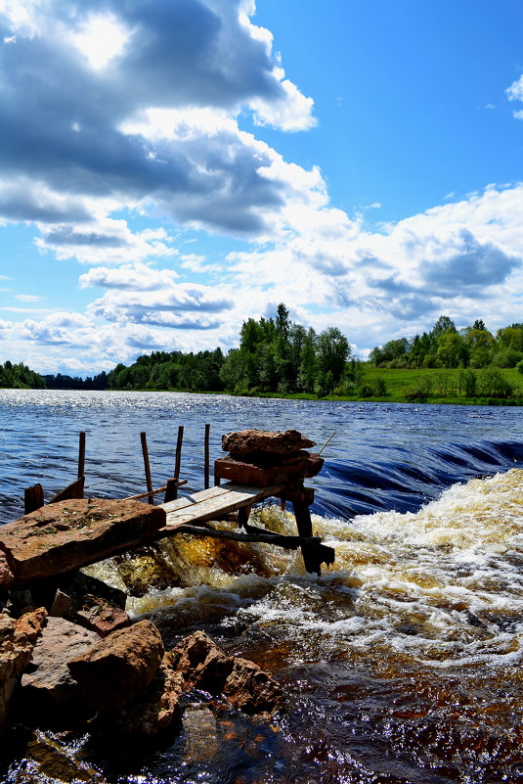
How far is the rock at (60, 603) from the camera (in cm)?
575.4
